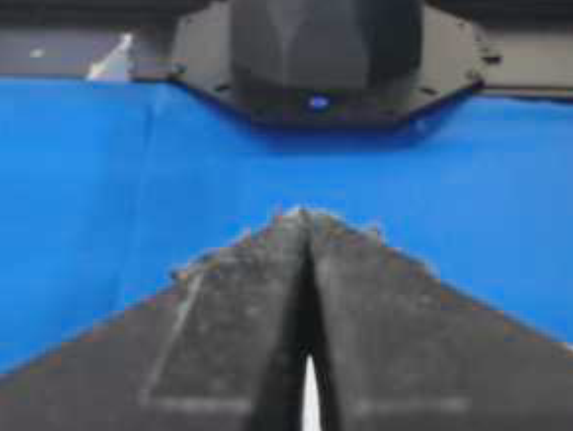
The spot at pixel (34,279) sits 645 mm from the camera.
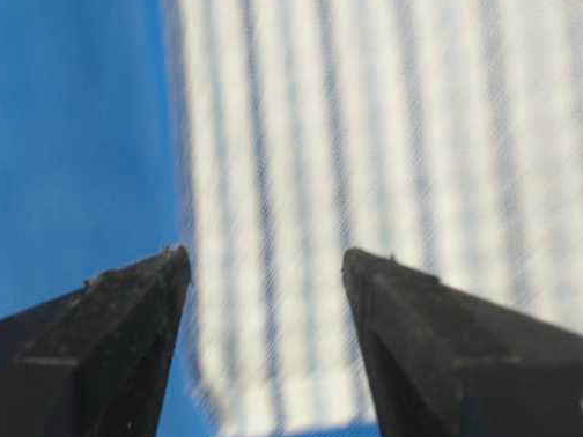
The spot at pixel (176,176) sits 278 mm from the camera.
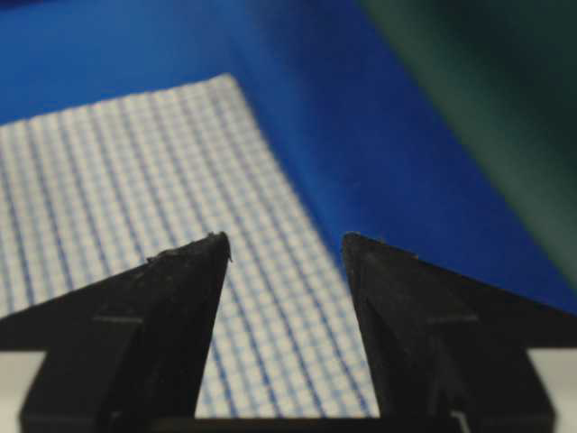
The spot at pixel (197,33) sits 612 mm from the camera.
